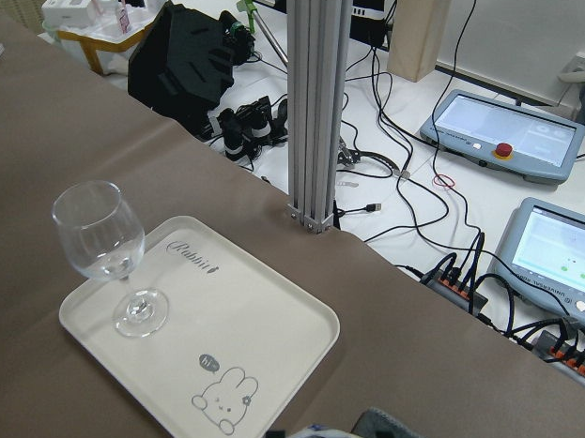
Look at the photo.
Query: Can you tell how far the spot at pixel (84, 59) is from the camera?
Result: 1118 mm
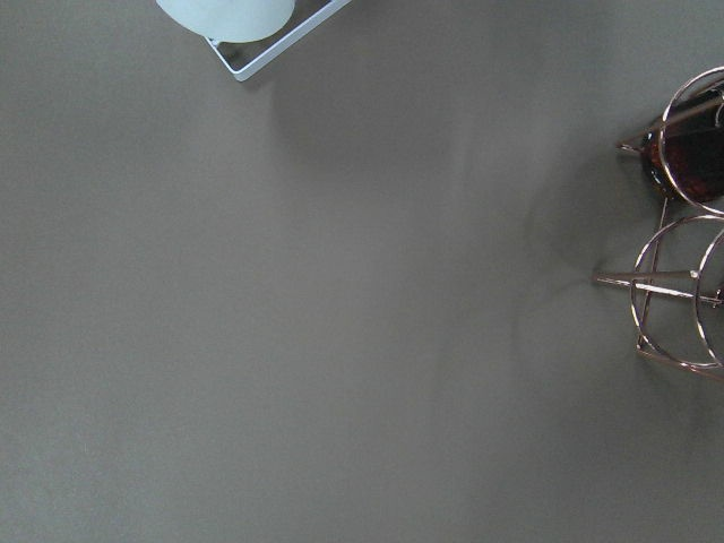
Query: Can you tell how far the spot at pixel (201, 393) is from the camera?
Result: 353 mm
